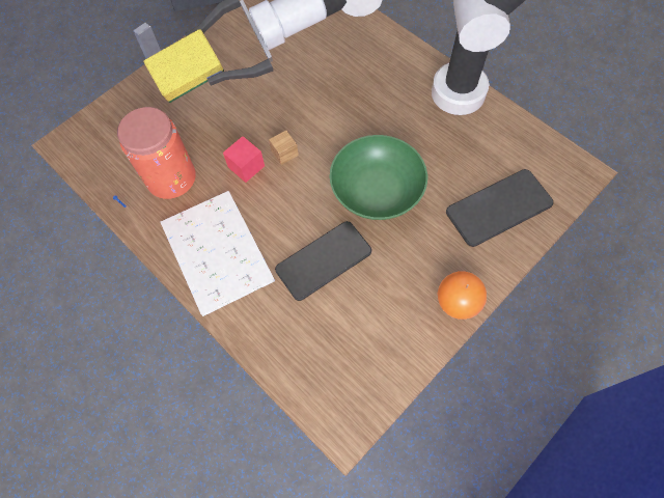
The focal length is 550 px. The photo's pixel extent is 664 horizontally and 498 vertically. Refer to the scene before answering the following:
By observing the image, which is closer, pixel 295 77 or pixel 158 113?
pixel 158 113

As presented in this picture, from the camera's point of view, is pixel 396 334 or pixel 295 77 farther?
pixel 295 77

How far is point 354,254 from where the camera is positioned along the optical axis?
0.838m

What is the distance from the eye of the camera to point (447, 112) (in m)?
0.946

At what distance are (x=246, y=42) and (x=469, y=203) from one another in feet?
1.702

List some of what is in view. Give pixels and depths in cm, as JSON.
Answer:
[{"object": "block", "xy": [283, 147], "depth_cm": 88.9}, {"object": "bowl", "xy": [378, 176], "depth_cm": 89.8}, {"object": "jar", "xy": [157, 151], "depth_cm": 78.4}, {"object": "phone", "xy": [323, 260], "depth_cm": 83.5}]

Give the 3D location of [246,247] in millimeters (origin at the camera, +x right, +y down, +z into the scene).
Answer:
(-132, -2, 845)

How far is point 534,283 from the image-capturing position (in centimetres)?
173.1

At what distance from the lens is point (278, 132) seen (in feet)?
3.094

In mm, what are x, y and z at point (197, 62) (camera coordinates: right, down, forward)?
(-209, -290, 852)

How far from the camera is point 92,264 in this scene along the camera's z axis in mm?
1793

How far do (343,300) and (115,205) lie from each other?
40.5 centimetres

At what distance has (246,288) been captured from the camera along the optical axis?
0.817 m

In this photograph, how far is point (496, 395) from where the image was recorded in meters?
1.595

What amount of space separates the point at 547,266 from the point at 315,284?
1.175 meters

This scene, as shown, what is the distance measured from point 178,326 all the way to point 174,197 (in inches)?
35.53

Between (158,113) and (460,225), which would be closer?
(158,113)

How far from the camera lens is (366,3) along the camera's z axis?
86.9 centimetres
